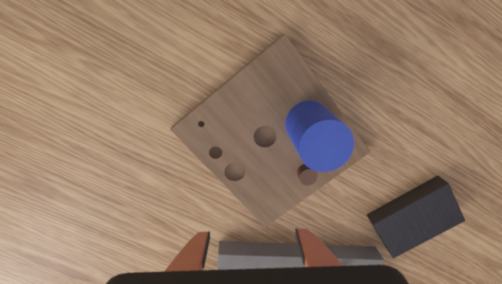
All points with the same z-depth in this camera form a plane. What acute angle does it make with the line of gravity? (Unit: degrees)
69
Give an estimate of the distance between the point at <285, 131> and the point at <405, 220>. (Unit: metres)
0.157
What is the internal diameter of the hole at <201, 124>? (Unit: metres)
0.006
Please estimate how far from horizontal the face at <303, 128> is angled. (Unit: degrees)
90
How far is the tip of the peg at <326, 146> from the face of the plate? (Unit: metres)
0.060
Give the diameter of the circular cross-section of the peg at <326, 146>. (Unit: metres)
0.041
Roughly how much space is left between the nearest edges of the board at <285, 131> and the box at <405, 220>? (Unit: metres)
0.064
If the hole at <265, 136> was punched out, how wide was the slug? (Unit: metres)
0.021
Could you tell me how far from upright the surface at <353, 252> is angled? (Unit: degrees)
0
